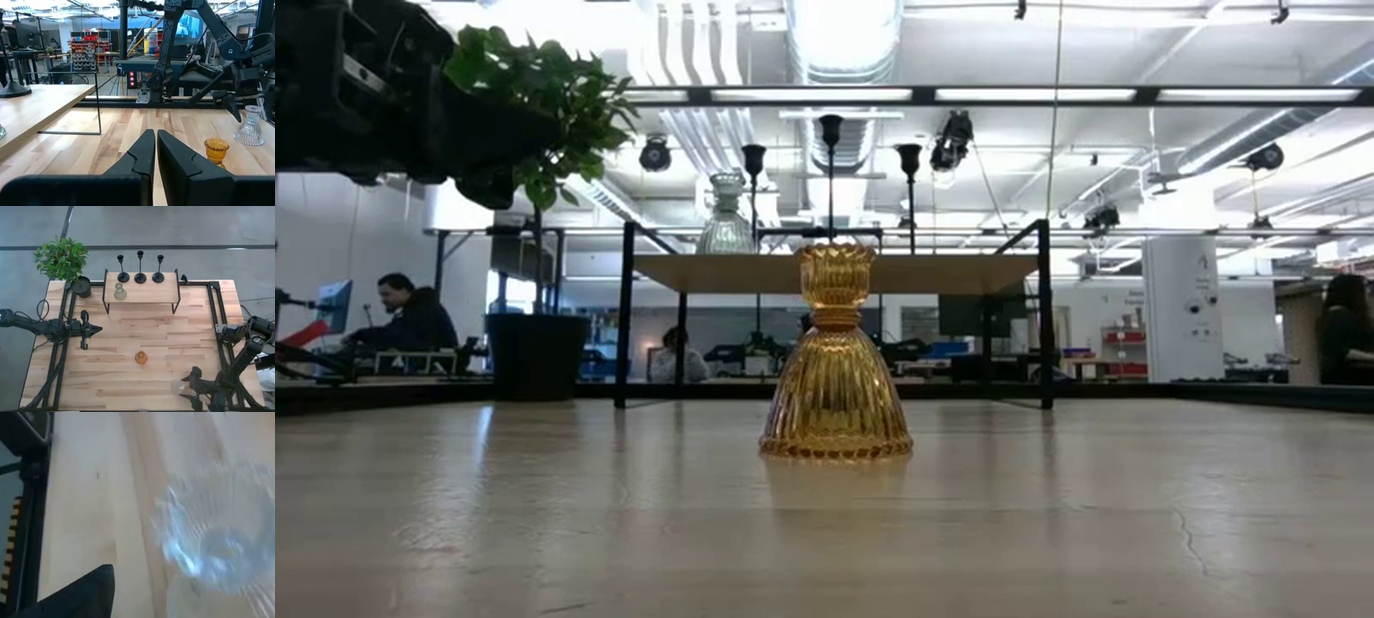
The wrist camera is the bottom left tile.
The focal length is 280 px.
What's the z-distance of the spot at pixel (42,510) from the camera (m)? I'd estimate 0.226 meters.
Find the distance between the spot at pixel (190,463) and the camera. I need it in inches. I'd say 8.3 inches.
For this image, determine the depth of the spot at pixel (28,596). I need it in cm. The spot at pixel (28,596) sits about 18.7 centimeters away.
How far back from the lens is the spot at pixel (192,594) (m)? About 0.155 meters.
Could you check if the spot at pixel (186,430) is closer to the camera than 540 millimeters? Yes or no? yes
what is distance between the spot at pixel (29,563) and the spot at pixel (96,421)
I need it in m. Roughly 0.142 meters in a straight line.
